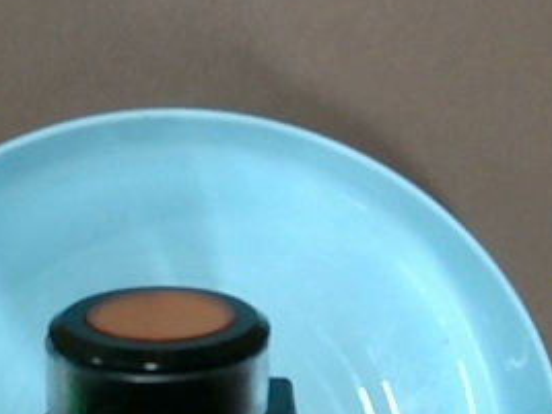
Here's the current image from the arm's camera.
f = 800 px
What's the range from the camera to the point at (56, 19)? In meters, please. 0.185 meters.
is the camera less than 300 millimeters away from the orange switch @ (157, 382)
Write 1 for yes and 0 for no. 1
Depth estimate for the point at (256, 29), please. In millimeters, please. 190 millimeters.
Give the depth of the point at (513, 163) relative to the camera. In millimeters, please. 203 millimeters.
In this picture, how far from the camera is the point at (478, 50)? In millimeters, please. 197 millimeters.
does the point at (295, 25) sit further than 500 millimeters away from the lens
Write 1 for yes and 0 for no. 0
